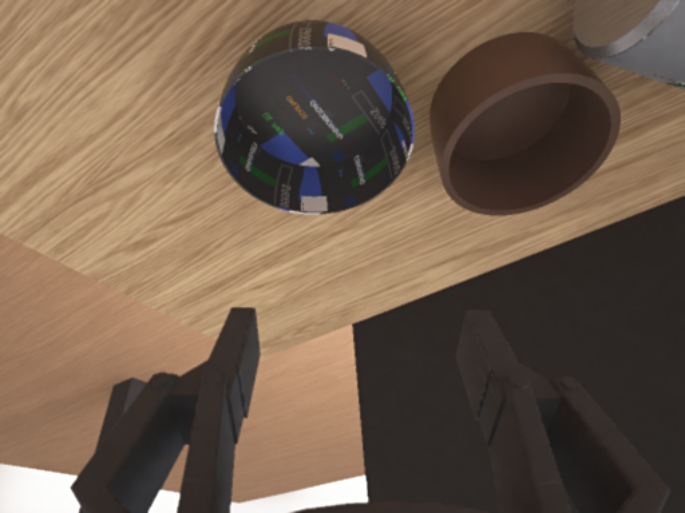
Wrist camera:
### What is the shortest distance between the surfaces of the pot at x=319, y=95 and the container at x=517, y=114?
1.7cm.

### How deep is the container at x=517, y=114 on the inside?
4.8cm.

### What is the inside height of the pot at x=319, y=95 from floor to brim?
4.1cm.

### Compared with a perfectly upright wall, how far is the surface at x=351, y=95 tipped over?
90 degrees.

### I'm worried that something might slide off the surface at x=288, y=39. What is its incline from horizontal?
87 degrees.

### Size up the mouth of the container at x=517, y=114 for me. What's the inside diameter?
8.9cm.

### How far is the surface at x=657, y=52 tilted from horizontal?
28 degrees.

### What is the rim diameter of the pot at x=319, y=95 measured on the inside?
10.7cm.

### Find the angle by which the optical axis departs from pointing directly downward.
51 degrees.

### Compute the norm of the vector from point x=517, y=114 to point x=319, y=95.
13.0cm.

